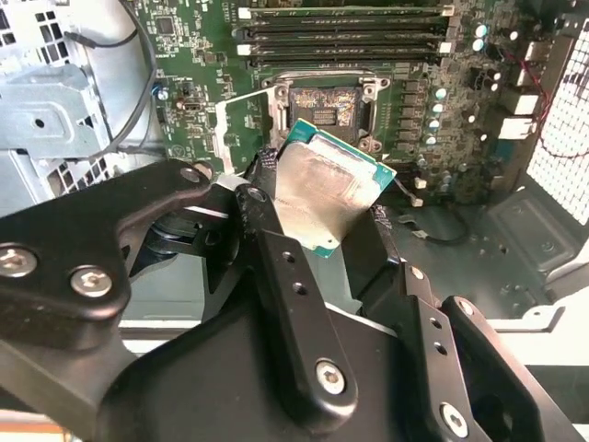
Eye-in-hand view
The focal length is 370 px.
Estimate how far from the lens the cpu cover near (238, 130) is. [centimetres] 31.8 centimetres
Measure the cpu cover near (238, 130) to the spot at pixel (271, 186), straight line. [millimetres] 204 millimetres
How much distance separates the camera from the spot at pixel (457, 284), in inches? 11.0 inches
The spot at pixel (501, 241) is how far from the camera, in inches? 11.2 inches
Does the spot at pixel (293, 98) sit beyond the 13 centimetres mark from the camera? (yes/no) yes
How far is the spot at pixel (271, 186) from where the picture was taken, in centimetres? 13.0 centimetres
